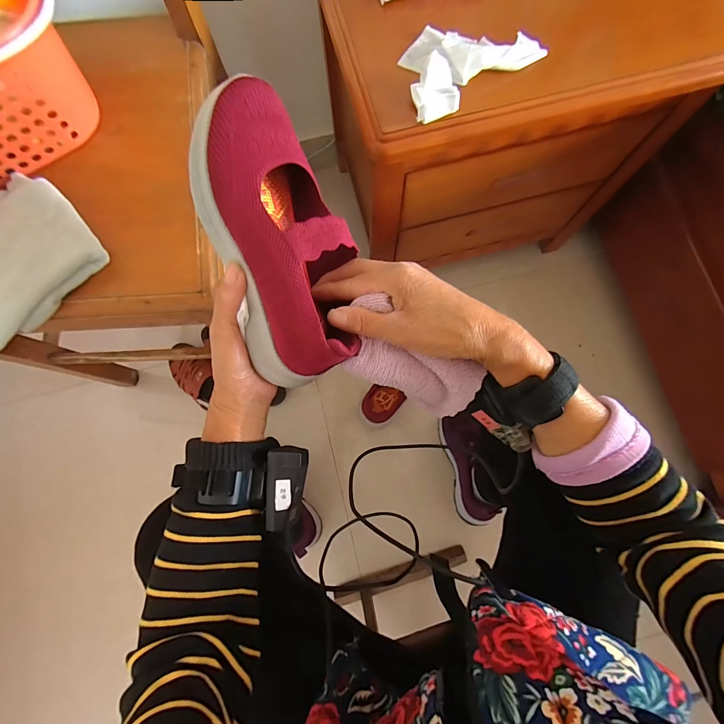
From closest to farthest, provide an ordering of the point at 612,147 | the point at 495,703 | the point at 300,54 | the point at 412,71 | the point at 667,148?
the point at 495,703, the point at 412,71, the point at 612,147, the point at 667,148, the point at 300,54

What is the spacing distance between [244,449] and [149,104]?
0.460 m

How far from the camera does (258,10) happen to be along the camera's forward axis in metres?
0.642

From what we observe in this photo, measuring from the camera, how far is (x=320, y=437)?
2.589 ft

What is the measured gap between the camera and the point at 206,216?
11.00 inches

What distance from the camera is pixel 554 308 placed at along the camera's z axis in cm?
87.1

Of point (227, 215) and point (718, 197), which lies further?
point (718, 197)

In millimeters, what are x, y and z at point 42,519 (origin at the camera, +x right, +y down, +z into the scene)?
(-653, 321, 743)

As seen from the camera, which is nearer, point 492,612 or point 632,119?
point 492,612

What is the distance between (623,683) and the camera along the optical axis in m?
0.296

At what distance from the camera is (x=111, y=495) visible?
2.605 ft

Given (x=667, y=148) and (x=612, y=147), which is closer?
(x=612, y=147)

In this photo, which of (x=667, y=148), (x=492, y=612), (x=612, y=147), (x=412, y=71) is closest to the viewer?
(x=492, y=612)

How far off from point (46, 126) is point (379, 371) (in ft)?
1.476

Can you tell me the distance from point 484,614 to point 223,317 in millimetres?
301

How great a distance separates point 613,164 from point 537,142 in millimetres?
183

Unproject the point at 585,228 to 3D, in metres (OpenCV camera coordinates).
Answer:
(0.495, -0.295, 0.805)

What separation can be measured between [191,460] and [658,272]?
829 mm

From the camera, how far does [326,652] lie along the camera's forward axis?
0.361 m

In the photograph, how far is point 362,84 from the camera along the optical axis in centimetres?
41.8

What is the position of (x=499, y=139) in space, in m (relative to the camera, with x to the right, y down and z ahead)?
(0.170, -0.275, 0.450)

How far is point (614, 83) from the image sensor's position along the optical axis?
16.40 inches

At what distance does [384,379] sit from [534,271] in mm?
761
